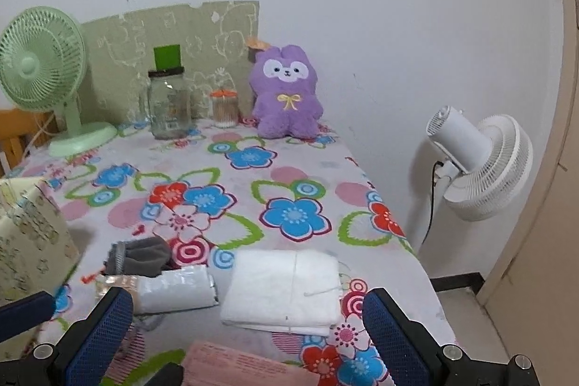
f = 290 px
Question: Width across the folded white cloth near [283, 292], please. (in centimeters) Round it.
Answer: 9

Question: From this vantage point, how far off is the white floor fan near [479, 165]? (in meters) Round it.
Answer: 0.50

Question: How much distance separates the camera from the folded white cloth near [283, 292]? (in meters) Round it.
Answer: 0.21

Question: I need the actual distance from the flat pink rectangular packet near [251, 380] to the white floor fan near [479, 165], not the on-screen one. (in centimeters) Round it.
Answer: 66

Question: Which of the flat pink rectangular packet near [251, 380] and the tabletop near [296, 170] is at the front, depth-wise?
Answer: flat pink rectangular packet

